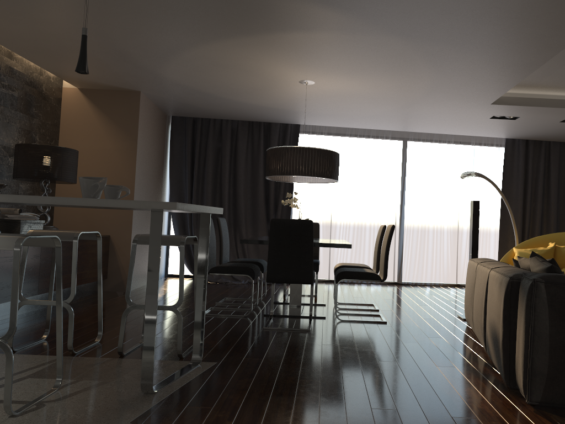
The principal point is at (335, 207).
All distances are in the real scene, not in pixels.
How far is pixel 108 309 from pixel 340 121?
408 centimetres

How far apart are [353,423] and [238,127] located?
20.2ft

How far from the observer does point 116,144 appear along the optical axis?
6.04 meters

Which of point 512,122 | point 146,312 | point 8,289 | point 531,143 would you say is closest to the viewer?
point 146,312

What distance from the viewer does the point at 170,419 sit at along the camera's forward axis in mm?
2206

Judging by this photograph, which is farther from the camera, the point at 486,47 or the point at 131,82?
the point at 131,82

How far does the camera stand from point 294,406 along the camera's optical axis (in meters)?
2.44

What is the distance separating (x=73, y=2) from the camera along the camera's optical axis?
3.64 metres

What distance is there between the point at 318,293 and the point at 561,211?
4.54 m

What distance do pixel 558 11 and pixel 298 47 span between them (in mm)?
2122

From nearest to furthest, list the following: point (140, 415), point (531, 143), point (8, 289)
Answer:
point (140, 415) → point (8, 289) → point (531, 143)

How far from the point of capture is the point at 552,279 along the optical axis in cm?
260

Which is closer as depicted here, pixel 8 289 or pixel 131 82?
pixel 8 289

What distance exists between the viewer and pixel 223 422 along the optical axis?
2208 mm

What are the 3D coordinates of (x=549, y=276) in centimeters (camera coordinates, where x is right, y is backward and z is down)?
(115, -262, 38)

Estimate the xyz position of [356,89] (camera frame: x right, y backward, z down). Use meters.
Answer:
(0.24, -5.55, -1.35)

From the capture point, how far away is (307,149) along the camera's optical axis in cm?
496

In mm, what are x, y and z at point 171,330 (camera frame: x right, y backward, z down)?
(-1354, -4005, 1016)

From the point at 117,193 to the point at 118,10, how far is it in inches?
66.2

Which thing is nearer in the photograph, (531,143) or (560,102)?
(560,102)

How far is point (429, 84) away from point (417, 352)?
2924 millimetres

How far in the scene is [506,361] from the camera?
288 centimetres

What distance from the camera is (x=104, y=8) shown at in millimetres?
3710
